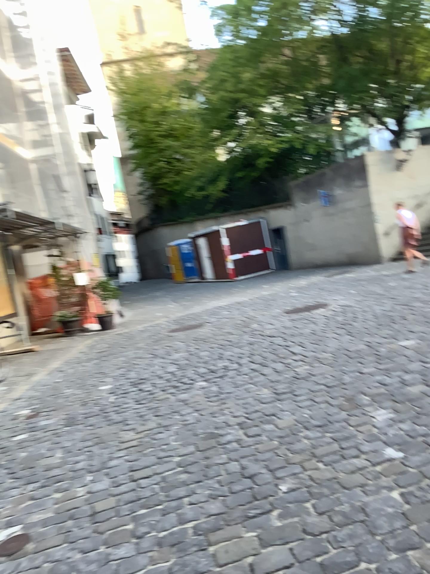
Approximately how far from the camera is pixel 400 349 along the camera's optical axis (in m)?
4.24

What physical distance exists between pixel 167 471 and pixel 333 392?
1.41 meters

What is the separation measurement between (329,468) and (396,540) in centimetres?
65

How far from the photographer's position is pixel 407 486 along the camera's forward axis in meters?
2.21

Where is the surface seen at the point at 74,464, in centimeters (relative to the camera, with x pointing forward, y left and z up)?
(336, 99, -129)

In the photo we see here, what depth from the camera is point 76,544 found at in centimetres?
239

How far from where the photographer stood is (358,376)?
383cm

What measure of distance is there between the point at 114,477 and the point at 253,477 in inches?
37.4

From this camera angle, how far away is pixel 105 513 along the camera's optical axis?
2607mm

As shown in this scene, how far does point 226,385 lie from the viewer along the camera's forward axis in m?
4.38

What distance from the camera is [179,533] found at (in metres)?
2.26

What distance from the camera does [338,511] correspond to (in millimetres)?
2150

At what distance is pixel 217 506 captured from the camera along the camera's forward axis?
2412 millimetres

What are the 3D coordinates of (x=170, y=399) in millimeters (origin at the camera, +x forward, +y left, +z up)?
(4332, 398, -1077)

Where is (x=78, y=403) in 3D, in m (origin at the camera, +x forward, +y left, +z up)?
(4.83, 1.38, -1.25)
